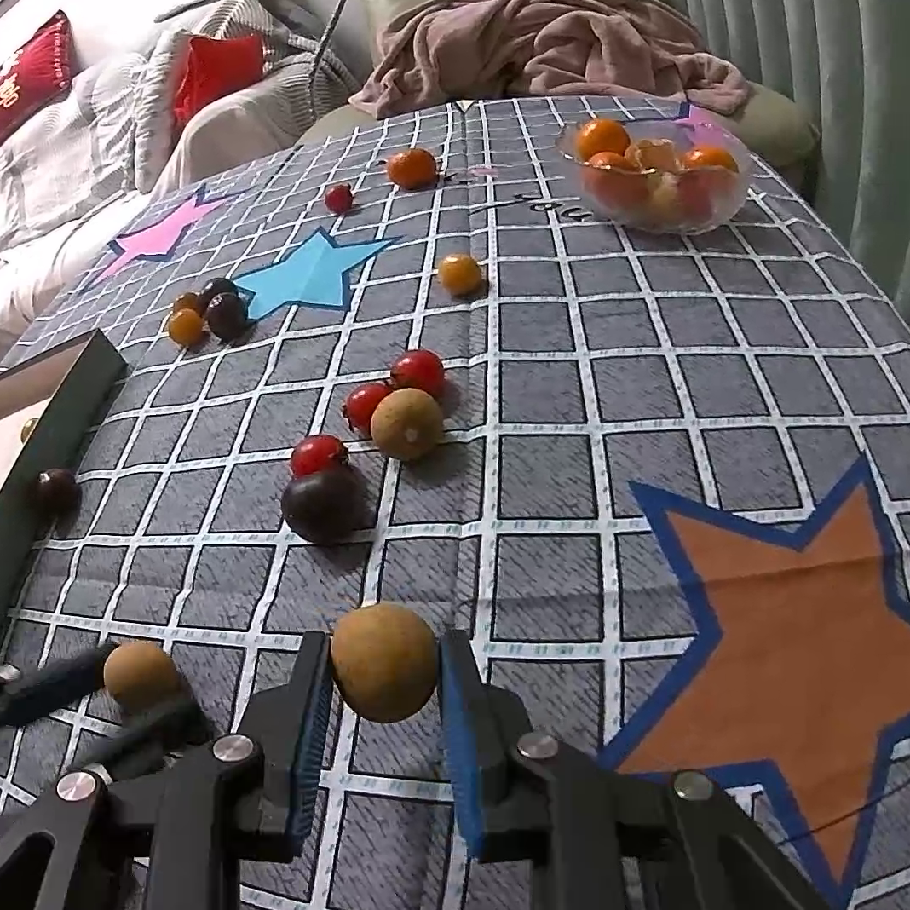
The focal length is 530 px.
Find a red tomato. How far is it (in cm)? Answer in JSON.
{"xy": [316, 452], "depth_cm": 19.1}
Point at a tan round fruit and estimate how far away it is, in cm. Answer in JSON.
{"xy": [383, 652], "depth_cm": 10.9}
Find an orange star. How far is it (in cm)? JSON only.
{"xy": [809, 667], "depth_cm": 11.2}
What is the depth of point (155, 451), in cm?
25.4
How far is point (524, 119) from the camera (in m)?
0.415
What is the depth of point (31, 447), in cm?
24.9
